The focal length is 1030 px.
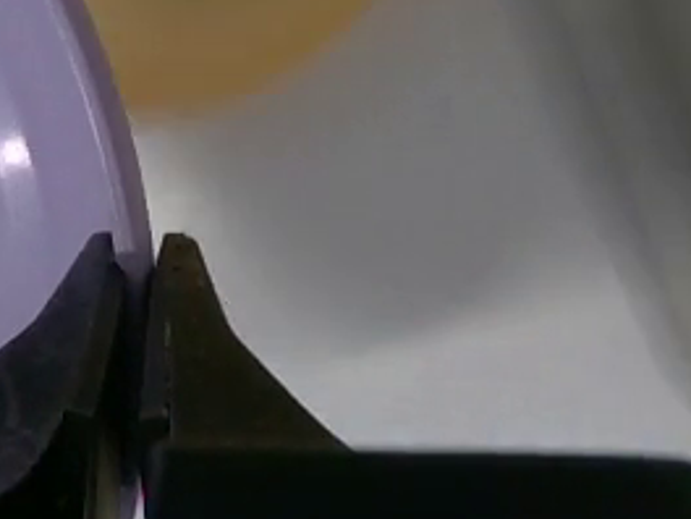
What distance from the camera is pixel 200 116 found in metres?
0.322

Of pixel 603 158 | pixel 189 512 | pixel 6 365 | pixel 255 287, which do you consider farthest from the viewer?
pixel 255 287

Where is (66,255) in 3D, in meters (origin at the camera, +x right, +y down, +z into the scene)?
(-0.042, 0.000, 0.154)

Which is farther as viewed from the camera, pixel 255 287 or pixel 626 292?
pixel 255 287

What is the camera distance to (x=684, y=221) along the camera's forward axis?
0.289 m

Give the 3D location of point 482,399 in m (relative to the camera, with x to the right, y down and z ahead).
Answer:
(0.039, 0.040, 0.319)

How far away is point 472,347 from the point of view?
316 mm

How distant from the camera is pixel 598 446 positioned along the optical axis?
312 mm

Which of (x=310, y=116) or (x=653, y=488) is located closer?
(x=653, y=488)

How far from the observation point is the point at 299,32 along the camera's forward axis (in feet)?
0.968

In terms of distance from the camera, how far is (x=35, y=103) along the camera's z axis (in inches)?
5.82

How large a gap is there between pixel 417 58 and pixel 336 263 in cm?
6.7

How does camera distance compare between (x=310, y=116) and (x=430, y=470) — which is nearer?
(x=430, y=470)

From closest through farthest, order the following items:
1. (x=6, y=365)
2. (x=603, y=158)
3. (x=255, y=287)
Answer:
(x=6, y=365) < (x=603, y=158) < (x=255, y=287)

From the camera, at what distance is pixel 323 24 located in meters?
0.291

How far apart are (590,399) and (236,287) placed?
110 millimetres

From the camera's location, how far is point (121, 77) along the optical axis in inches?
12.65

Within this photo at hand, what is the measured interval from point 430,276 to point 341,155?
0.044 m

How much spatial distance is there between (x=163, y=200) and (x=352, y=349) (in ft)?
0.252

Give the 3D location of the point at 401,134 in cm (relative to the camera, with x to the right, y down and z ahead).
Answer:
(1.6, -3.7, 30.5)

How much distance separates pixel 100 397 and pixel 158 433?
1.1cm

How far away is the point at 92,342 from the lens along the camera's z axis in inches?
3.94
